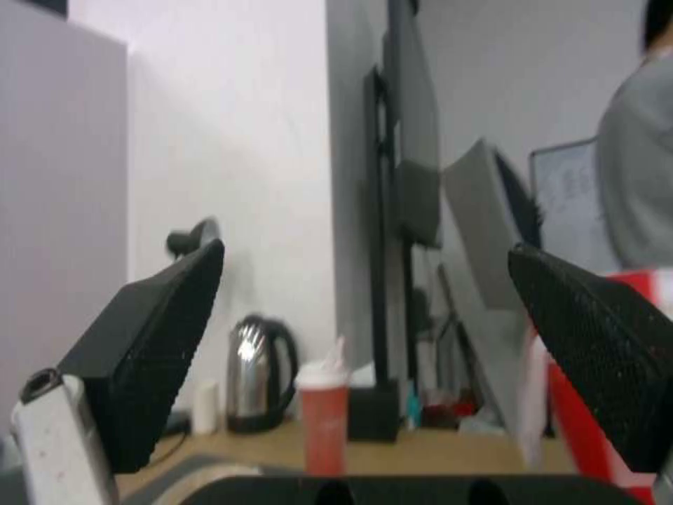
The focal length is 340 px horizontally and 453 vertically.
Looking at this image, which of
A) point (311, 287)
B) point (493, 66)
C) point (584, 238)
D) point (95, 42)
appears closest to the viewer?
point (311, 287)

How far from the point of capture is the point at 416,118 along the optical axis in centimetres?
112.5

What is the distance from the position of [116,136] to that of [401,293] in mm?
1261

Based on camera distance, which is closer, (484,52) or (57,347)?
(57,347)

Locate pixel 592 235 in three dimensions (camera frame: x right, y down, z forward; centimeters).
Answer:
(173.4, -8.2, 227.9)

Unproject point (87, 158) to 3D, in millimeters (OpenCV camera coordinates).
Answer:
(-888, -249, 1201)

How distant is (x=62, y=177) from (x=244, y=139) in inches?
25.16

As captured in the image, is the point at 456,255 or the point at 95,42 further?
the point at 456,255

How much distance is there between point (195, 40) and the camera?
3.912ft

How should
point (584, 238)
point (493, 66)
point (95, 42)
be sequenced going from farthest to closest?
point (493, 66)
point (584, 238)
point (95, 42)

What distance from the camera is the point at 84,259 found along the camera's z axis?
1.187 metres

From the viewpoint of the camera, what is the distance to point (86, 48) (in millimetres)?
1212

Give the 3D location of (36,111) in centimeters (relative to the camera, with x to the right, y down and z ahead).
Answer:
(-98.3, -34.5, 110.7)

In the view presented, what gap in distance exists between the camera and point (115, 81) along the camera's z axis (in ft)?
4.190

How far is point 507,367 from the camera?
2.926m

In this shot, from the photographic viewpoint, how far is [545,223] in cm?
238.2

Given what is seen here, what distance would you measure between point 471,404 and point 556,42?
89.12 inches

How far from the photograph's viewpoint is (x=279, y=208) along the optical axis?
41.65 inches

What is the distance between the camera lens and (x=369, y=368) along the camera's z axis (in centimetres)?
90.6

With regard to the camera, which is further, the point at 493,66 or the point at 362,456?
the point at 493,66

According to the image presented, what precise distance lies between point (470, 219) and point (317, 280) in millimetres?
1186

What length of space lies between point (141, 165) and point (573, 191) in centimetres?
258.5

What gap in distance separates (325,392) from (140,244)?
1061mm
